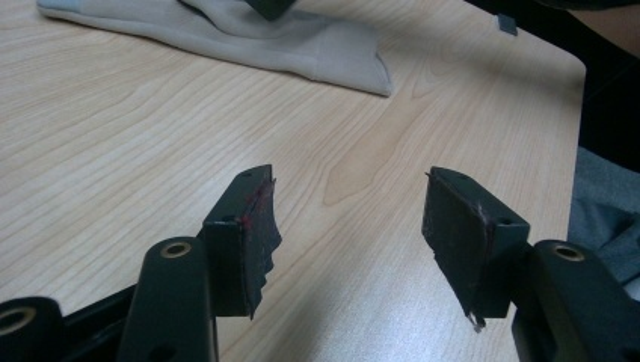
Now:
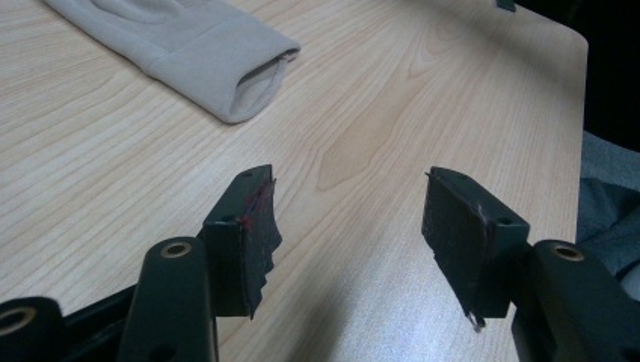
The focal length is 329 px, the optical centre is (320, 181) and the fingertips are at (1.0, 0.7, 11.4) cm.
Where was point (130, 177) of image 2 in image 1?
[151, 186]
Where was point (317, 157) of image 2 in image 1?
[324, 173]
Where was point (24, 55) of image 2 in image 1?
[56, 66]
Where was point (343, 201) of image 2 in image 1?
[347, 216]
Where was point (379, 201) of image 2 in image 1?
[381, 217]
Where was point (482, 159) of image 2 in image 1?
[479, 178]
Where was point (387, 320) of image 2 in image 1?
[384, 329]
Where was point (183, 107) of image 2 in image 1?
[201, 121]
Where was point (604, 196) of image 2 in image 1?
[597, 217]
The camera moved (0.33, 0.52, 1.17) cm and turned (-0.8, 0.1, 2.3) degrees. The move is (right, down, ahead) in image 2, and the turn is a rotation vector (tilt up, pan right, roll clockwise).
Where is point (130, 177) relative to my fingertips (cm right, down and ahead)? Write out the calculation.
In image 1: (151, 186)
Lens distortion: small
With the camera's turn undone = (151, 186) rotated by (0.8, -0.1, -2.3) degrees = (151, 188)
Disparity in x = 151 - 130 = 21 px
Pixels from centre = 151 - 320 = -169 px
Depth = (focal length · move right - pixels from centre · move ahead) / disparity = (329 · 0.33 - (-169) · 1.17) / 21 = (108.57 - (-197.73)) / 21 = 306.3 / 21 = 14.6 cm
Right of the camera = (x - centre x) · depth / focal length = (130 - 320) · 14.6 / 329 = -8.4 cm
Down from the camera = (y - centre y) · depth / focal length = (177 - 181) · 14.6 / 329 = -0.2 cm
From the fingertips = (right, down, depth) - fingertips = (-8.4, -0.2, 14.6) - (1.0, 0.7, 11.4) = (-9.4, -0.9, 3.2) cm
Would closing now pinch that exact spot? no
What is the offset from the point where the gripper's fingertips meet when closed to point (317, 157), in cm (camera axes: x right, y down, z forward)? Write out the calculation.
In image 1: (324, 173)
Lens distortion: small
With the camera's turn undone = (324, 173) rotated by (0.8, -0.1, -2.3) degrees = (323, 168)
Disparity in y = 168 - 157 = 11 px
Pixels from centre = 168 - 181 = -13 px
Depth = (focal length · move down - pixels from centre · move ahead) / disparity = (329 · 0.52 - (-13) · 1.17) / 11 = (171.08 - (-15.21)) / 11 = 186.29 / 11 = 16.9 cm
Right of the camera = (x - centre x) · depth / focal length = (317 - 320) · 16.9 / 329 = -0.2 cm
Down from the camera = (y - centre y) · depth / focal length = (157 - 181) · 16.9 / 329 = -1.2 cm
From the fingertips = (right, down, depth) - fingertips = (-0.2, -1.2, 16.9) - (1.0, 0.7, 11.4) = (-1.2, -1.9, 5.5) cm
Would closing now pinch that exact spot? no
